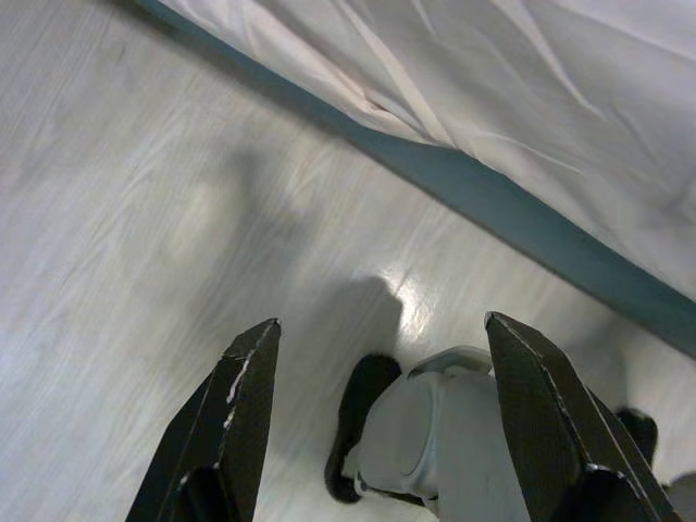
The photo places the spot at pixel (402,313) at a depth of 59.0 cm.
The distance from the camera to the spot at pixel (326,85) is 32.5 cm.
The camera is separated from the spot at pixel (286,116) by 59.6 cm.
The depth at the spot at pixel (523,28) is 21.7 cm.
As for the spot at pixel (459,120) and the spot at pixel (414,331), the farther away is the spot at pixel (414,331).
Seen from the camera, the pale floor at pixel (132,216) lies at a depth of 57.2 cm.
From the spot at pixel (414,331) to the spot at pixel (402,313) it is 2.9 cm.
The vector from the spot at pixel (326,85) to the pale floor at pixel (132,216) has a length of 37.2 cm.
